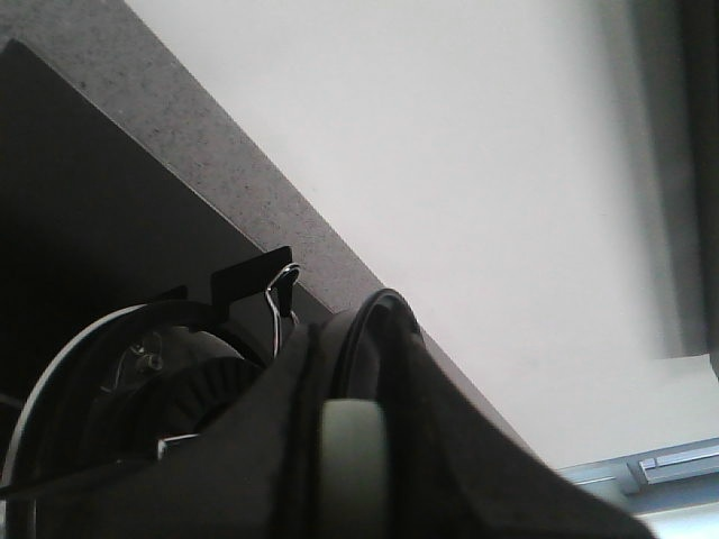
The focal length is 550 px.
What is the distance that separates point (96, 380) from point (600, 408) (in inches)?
34.11

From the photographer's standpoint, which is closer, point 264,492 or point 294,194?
point 264,492

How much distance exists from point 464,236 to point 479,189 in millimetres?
66

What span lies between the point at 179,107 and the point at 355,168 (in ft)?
0.499

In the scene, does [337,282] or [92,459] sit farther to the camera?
[337,282]

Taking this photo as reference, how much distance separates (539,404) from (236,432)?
35.11 inches

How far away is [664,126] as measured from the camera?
431 mm

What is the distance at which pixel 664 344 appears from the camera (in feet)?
2.379

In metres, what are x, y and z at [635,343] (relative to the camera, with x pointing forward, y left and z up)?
(0.720, -0.356, -0.128)

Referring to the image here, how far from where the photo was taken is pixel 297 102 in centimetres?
40.4

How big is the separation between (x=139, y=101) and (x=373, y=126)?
0.169m

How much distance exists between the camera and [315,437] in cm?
8.7

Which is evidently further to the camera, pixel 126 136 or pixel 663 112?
pixel 663 112

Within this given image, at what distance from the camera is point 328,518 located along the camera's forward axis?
0.081 metres

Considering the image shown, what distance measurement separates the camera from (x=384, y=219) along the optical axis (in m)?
0.513

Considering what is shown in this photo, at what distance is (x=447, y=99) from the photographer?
1.328 feet

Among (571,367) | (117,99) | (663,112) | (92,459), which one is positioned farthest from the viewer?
(571,367)

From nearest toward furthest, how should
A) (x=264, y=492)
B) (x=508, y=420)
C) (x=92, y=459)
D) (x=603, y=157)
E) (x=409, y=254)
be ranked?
(x=264, y=492) → (x=92, y=459) → (x=603, y=157) → (x=409, y=254) → (x=508, y=420)

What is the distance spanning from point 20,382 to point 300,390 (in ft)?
0.553

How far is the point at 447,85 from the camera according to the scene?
395 mm

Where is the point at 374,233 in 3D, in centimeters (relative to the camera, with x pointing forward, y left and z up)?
(52.7, -1.4, 1.1)

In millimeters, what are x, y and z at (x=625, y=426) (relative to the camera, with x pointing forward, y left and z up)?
(963, -459, -315)

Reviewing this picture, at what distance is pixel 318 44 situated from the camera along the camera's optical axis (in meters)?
0.367
